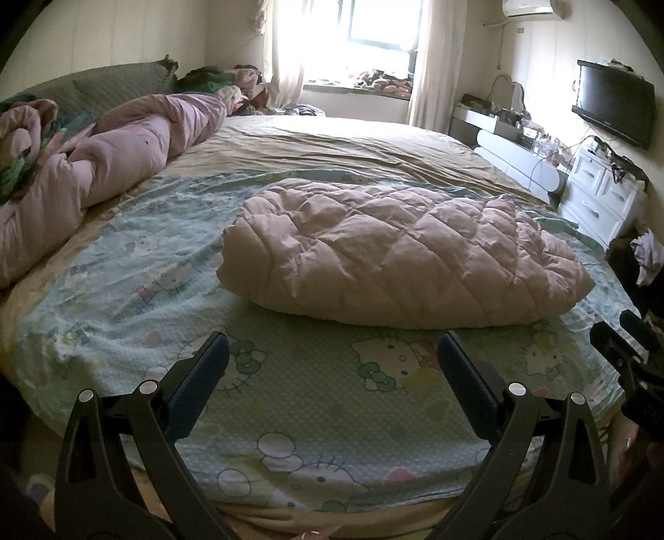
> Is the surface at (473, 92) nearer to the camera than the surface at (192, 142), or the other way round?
The surface at (192, 142).
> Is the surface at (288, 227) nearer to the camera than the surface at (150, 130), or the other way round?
The surface at (288, 227).
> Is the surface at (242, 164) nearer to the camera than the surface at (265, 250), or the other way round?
The surface at (265, 250).
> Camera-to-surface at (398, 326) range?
27.9 centimetres.
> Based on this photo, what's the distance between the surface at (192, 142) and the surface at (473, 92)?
310.2 centimetres.
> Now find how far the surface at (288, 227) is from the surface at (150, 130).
75.3 centimetres.
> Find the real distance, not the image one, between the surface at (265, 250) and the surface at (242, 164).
61.7 centimetres.
